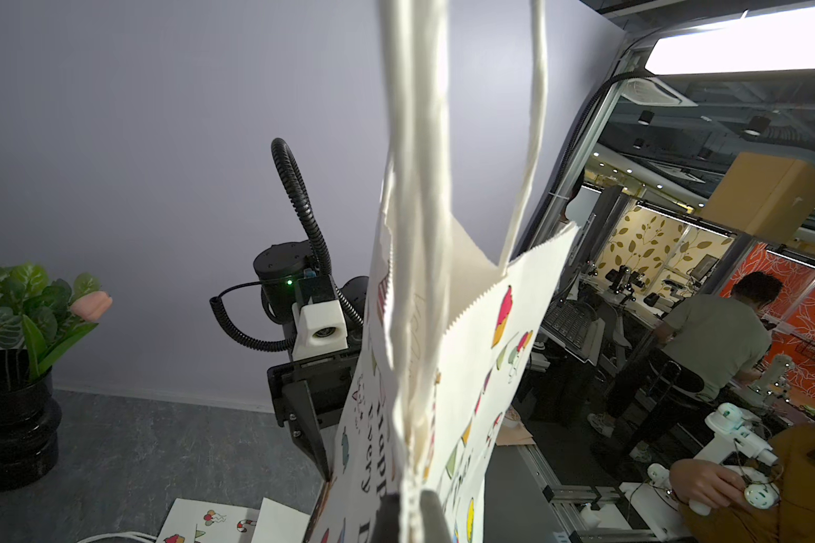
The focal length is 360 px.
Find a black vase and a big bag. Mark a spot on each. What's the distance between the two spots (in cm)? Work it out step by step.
Black vase: at (11, 418), depth ≈ 49.2 cm
Big bag: at (436, 394), depth ≈ 10.4 cm
Gap in the image plane ≈ 56.3 cm
Depth gap = 49.2 − 10.4 = 38.8 cm
Straight-line distance = √(gap in the image plane² + depth gap²) = √(56.3² + 38.8²) = 68.4 cm
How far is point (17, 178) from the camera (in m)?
0.562
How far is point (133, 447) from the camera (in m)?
0.645
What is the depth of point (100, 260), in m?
0.635
